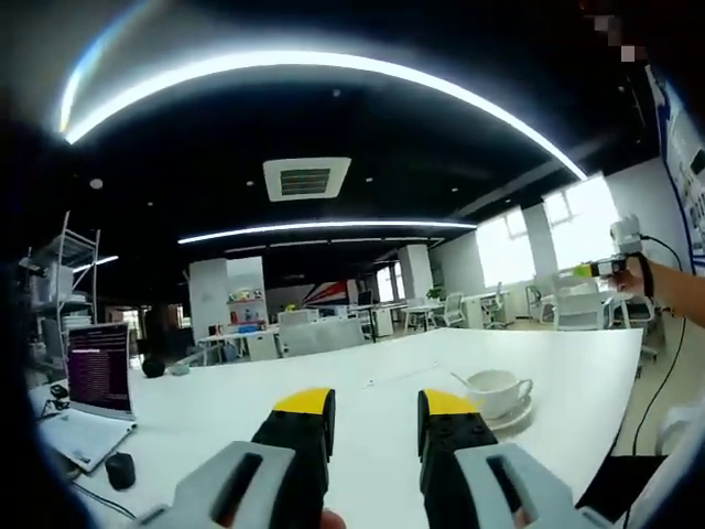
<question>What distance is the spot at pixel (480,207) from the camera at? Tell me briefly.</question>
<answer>Along the camera's viewing axis, the spot at pixel (480,207) is 14.6 ft out.</answer>
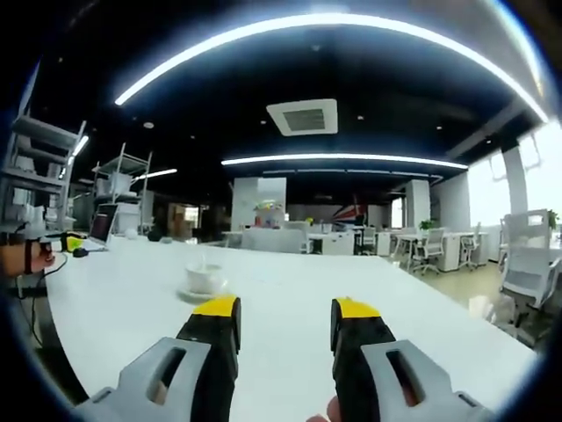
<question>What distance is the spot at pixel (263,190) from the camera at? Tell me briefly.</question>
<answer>Along the camera's viewing axis, the spot at pixel (263,190) is 14.8 ft out.</answer>
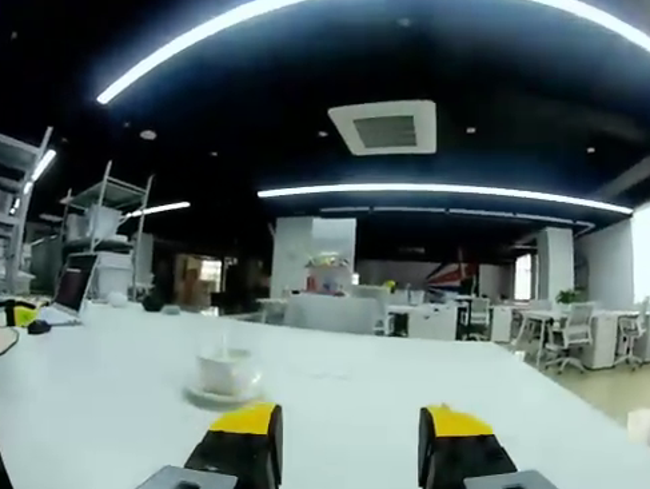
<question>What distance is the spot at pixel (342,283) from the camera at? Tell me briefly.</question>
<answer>Along the camera's viewing axis, the spot at pixel (342,283) is 14.0 ft out.</answer>
